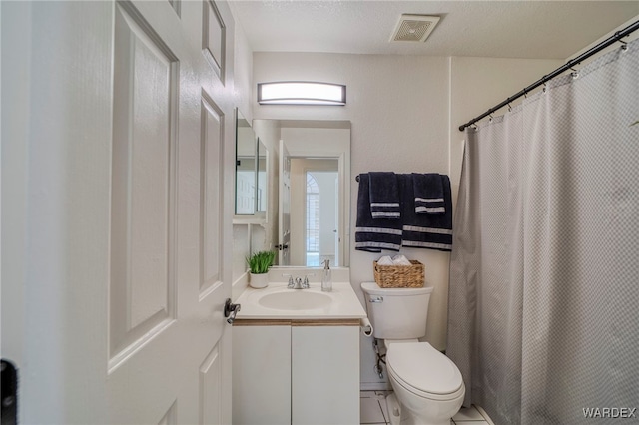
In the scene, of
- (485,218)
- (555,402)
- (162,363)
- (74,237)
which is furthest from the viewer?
(485,218)

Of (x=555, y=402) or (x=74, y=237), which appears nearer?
(x=74, y=237)

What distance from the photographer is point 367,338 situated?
1745mm

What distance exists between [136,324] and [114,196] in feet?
0.70

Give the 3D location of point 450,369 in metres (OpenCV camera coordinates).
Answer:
(0.66, 0.78, 1.28)

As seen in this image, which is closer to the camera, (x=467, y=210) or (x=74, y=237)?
(x=74, y=237)

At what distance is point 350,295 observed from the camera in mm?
1511

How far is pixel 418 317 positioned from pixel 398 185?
0.86m

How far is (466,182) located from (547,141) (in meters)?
0.55

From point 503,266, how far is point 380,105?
127 centimetres

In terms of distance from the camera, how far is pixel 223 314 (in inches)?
32.9

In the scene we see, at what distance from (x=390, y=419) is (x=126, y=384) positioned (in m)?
1.63

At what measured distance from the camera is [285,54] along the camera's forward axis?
1.75 metres

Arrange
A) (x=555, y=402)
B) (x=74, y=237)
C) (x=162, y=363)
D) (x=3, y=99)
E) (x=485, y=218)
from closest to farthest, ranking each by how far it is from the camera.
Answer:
(x=3, y=99) → (x=74, y=237) → (x=162, y=363) → (x=555, y=402) → (x=485, y=218)

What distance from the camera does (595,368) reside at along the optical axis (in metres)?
1.00

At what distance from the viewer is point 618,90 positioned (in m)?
0.94

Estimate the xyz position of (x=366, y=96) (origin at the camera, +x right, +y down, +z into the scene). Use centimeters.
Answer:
(33, -81, 179)

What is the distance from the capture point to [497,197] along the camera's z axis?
4.89ft

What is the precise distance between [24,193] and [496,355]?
1.97m

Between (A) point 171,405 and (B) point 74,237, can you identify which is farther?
(A) point 171,405

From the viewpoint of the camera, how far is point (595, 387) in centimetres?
100

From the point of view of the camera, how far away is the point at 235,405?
3.94 ft

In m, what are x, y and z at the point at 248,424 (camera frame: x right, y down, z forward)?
(-0.34, 1.00, 1.20)
